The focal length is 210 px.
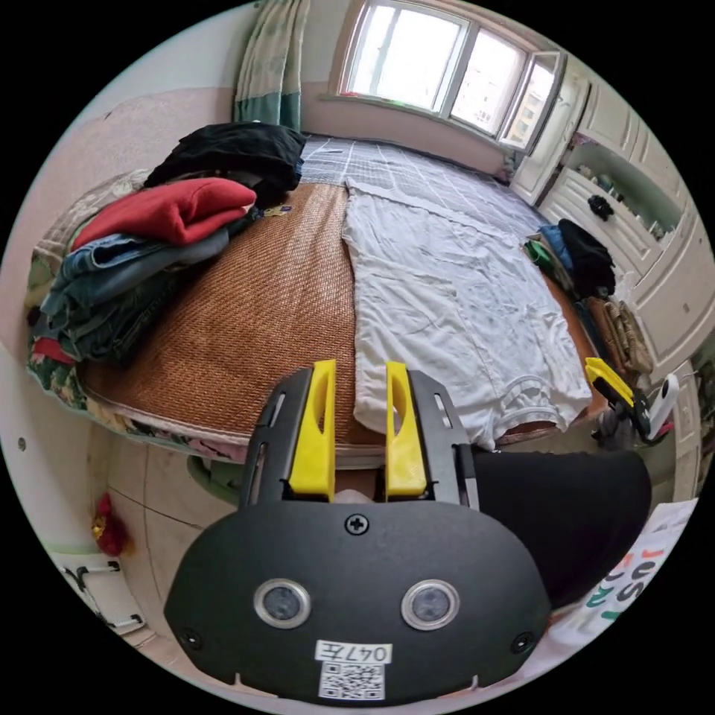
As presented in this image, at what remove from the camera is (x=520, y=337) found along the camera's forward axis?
633 mm

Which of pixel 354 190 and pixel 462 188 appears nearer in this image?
pixel 354 190

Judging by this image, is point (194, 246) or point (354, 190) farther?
point (354, 190)

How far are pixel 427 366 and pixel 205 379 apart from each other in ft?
1.626

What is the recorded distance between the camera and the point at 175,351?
37.2cm

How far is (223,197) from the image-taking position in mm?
361

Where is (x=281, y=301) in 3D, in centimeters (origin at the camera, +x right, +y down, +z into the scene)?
(-19.5, -15.5, 49.0)

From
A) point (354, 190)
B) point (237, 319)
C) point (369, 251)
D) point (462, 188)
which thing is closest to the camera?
point (237, 319)

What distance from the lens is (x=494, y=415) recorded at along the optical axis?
463 millimetres

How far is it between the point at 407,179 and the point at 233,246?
153.0cm

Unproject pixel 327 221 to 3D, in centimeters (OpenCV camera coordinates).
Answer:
(-12.9, -55.5, 70.8)

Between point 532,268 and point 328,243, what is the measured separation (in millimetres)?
1263

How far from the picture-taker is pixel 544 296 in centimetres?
86.0

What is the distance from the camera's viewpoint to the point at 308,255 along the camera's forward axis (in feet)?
1.943

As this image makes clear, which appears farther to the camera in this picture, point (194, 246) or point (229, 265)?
point (229, 265)

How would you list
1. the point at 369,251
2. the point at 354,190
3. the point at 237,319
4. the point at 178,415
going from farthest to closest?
the point at 354,190, the point at 369,251, the point at 237,319, the point at 178,415

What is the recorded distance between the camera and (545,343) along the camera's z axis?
0.655m

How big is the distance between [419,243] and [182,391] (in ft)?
3.075

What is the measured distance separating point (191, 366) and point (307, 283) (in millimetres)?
358

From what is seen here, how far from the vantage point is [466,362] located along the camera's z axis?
1.666 ft

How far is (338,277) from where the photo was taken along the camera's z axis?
1.879ft

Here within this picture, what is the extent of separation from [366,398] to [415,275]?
45.8cm

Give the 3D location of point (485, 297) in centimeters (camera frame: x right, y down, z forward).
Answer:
(47.9, -25.2, 69.5)
